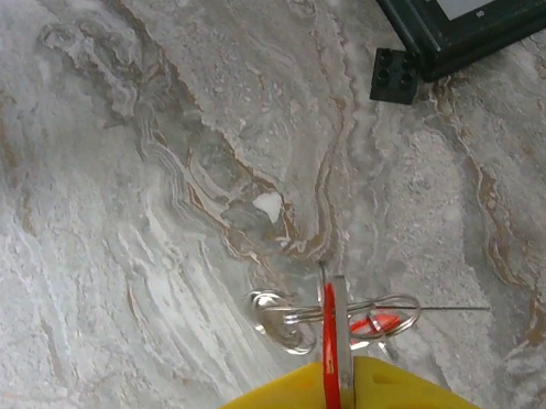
(1) Check whether the small black block measures more than 1.7 centimeters from side to side. Return a boolean.
Solution: true
(2) Which of the two, the red key or the small black block, is further from the camera?
Solution: small black block
